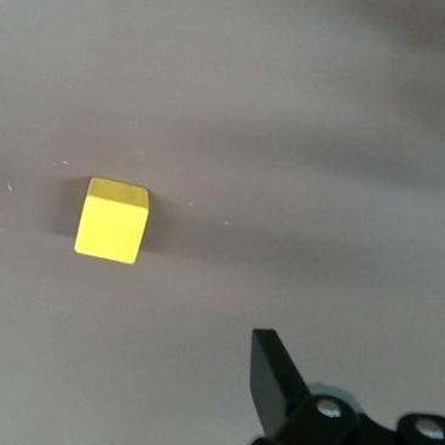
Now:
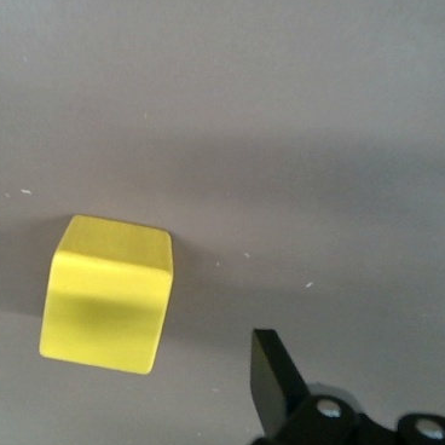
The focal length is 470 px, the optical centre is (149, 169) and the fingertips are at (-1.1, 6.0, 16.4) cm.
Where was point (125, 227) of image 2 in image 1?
[122, 185]
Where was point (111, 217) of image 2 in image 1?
[115, 178]
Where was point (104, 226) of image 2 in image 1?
[110, 184]
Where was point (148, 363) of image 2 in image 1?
[133, 257]
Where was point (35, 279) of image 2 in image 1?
[68, 214]
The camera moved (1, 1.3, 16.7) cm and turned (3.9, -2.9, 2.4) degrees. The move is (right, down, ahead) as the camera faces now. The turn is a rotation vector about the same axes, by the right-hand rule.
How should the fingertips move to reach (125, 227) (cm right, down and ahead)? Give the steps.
Same point in image 1: (122, 185)
Lens distortion: small
With the camera's turn undone = (122, 185) rotated by (-3.9, 2.9, -2.4) degrees = (147, 218)
Disparity in x = 147 - 125 = 22 px
Pixels from centre = 147 - 149 = -2 px
Depth = (focal length * move right - pixels from centre * move ahead) / disparity = (470 * 1 - (-2) * 16.7) / 22 = (470 - (-33.4)) / 22 = 503.4 / 22 = 22.9 cm
Right of the camera = (x - centre x) * depth / focal length = (125 - 149) * 22.9 / 470 = -1.2 cm
Down from the camera = (y - centre y) * depth / focal length = (227 - 169) * 22.9 / 470 = 2.8 cm
From the fingertips = (right, down, depth) - fingertips = (-1.2, 2.8, 22.9) - (-1.1, 6.0, 16.4) = (-0.1, -3.2, 6.5) cm
Would closing now pinch that exact spot? no
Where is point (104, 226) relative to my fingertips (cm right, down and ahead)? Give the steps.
Same point in image 1: (110, 184)
Lens distortion: small
With the camera's turn undone = (110, 184) rotated by (-3.9, 2.9, -2.4) degrees = (135, 217)
Disparity in x = 135 - 104 = 31 px
Pixels from centre = 135 - 149 = -14 px
Depth = (focal length * move right - pixels from centre * move ahead) / disparity = (470 * 1 - (-14) * 16.7) / 31 = (470 - (-233.8)) / 31 = 703.8 / 31 = 22.7 cm
Right of the camera = (x - centre x) * depth / focal length = (104 - 149) * 22.7 / 470 = -2.2 cm
Down from the camera = (y - centre y) * depth / focal length = (226 - 169) * 22.7 / 470 = 2.8 cm
From the fingertips = (right, down, depth) - fingertips = (-2.2, 2.8, 22.7) - (-1.1, 6.0, 16.4) = (-1.1, -3.2, 6.3) cm
Would closing now pinch that exact spot? no
